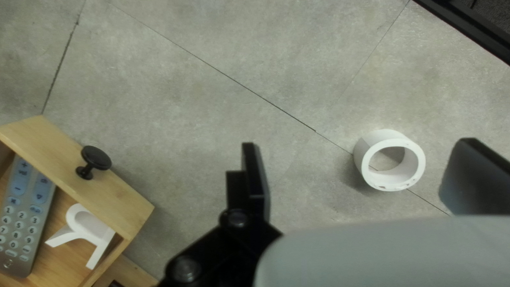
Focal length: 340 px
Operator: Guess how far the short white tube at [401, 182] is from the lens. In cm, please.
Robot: I'd estimate 39.6 cm.
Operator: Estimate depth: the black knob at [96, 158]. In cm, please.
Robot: 32.6 cm from the camera.
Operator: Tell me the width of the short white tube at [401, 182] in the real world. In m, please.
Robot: 0.065 m, roughly.
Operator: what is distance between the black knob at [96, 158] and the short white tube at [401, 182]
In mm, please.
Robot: Straight line: 340 mm.
